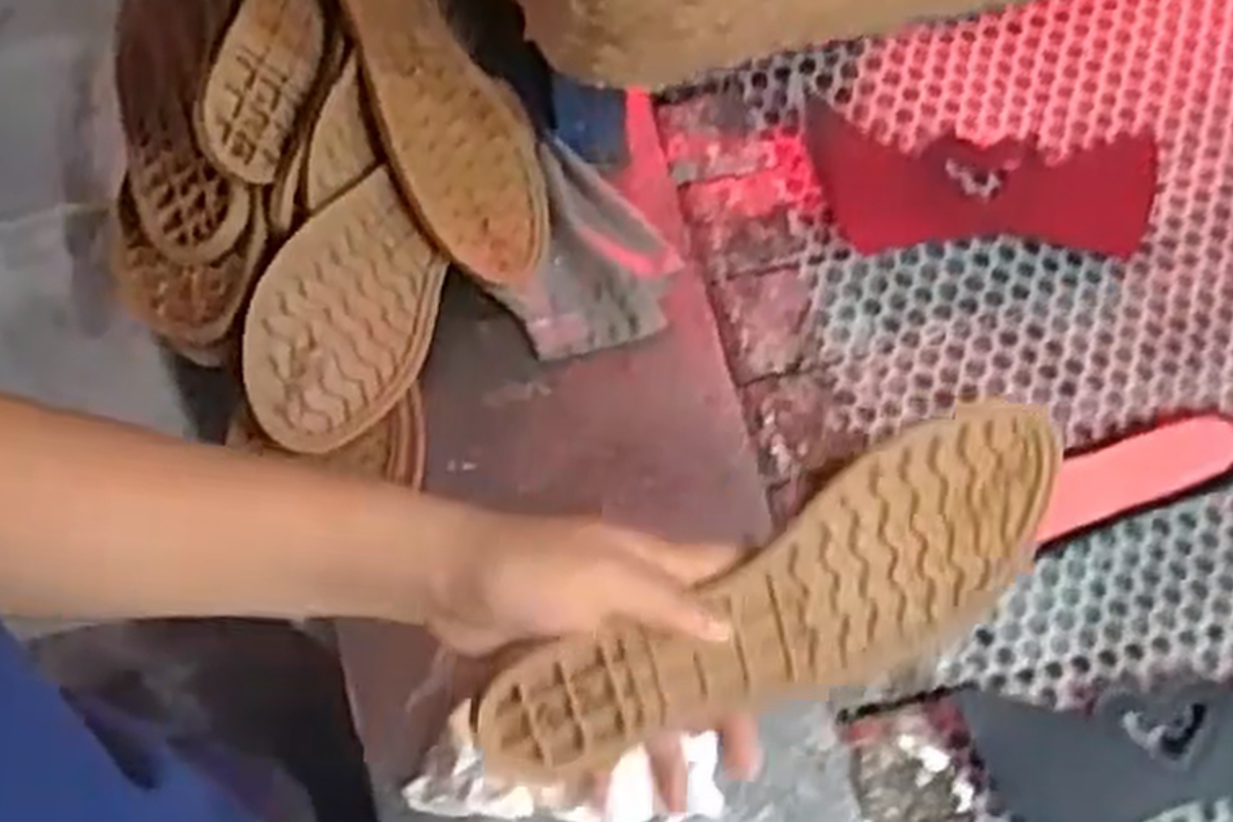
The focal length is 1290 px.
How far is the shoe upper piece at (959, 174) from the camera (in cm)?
77.0
